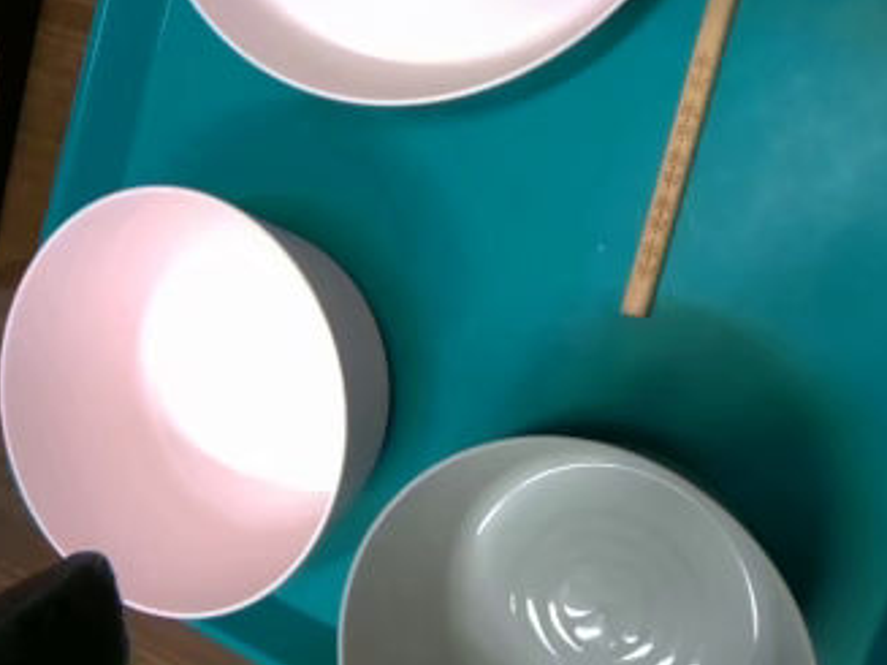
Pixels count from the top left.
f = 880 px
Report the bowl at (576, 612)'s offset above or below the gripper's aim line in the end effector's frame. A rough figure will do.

0.12 meters down

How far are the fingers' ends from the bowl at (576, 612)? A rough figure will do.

Approximately 0.17 meters

